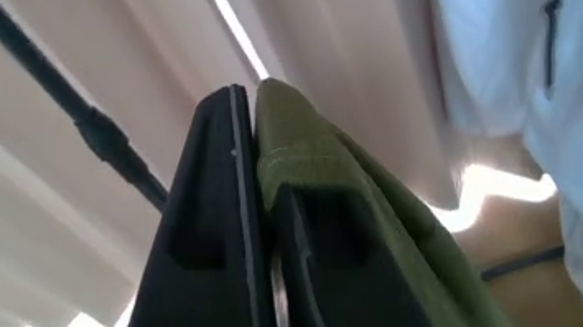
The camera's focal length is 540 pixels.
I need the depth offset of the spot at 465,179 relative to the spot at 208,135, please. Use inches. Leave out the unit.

41.7

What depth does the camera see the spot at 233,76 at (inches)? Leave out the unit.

30.5

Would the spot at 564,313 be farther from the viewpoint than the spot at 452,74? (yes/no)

yes

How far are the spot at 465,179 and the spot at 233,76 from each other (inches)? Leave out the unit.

24.2

